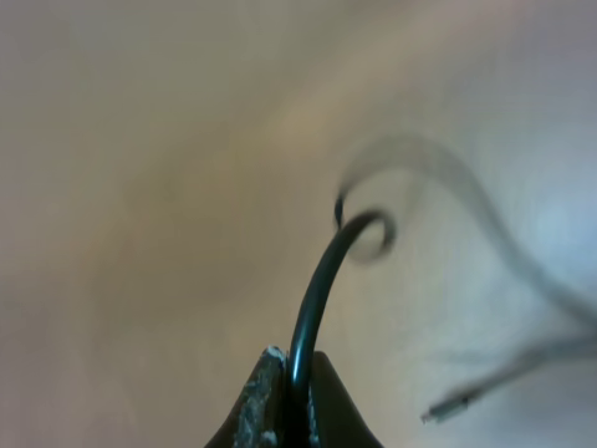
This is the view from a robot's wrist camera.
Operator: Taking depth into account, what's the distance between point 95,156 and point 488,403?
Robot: 19.4 in
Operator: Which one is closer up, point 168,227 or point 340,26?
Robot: point 340,26
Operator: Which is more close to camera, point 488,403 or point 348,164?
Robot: point 488,403
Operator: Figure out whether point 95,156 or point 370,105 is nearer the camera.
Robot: point 370,105
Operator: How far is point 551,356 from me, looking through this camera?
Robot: 10.5 in
